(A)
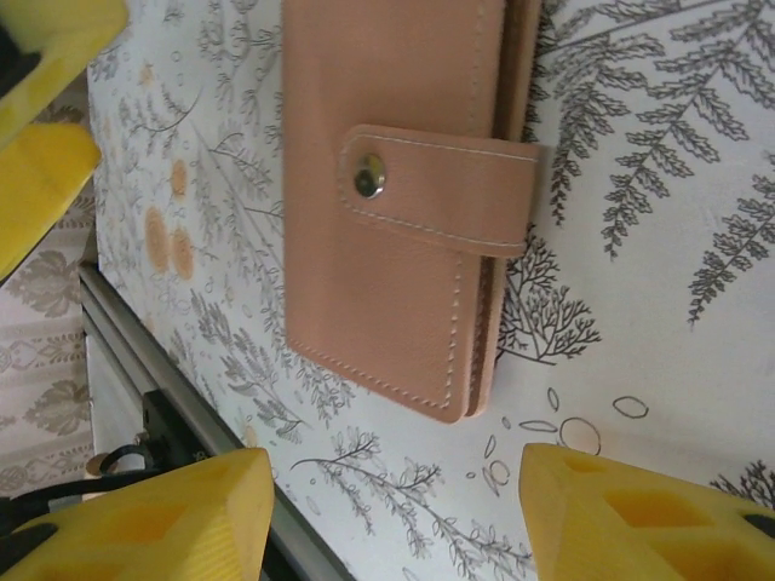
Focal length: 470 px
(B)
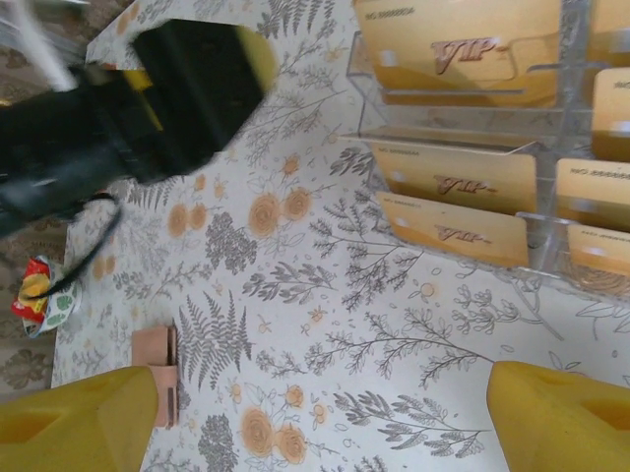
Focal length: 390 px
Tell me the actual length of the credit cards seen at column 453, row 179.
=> 83 mm
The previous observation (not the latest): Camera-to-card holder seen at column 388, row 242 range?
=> 112 mm
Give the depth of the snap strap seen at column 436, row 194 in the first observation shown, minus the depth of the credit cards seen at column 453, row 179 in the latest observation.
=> -103 mm
